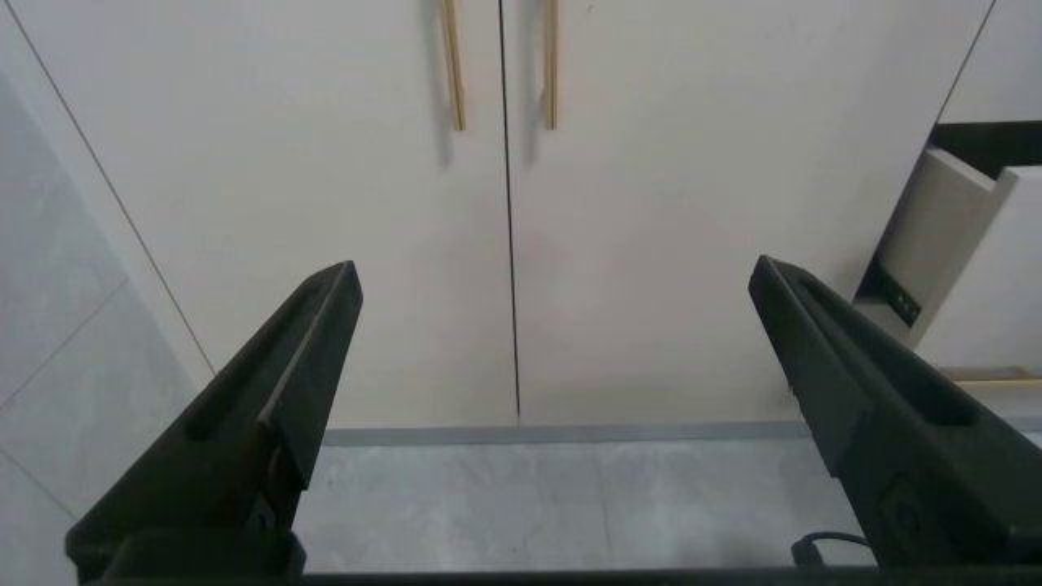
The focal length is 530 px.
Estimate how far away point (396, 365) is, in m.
0.688
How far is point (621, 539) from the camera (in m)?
0.747
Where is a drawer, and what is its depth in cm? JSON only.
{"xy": [956, 262], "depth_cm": 46.4}
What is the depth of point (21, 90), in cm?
47.1
